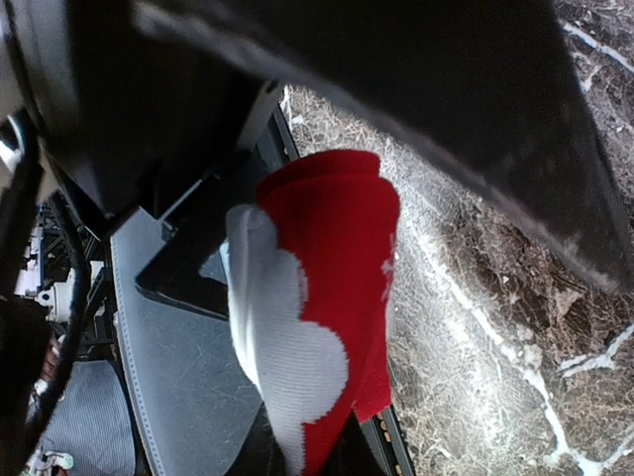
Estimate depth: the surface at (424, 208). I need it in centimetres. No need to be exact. 19 cm
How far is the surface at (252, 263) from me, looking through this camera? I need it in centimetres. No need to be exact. 6 cm
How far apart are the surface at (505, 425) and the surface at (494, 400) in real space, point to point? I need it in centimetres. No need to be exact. 2 cm
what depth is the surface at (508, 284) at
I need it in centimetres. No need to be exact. 16 cm
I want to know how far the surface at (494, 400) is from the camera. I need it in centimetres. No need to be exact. 16 cm
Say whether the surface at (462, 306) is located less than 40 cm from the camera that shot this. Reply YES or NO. YES
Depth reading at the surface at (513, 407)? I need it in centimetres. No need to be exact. 15 cm
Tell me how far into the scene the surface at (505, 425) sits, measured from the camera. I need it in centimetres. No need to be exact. 15 cm
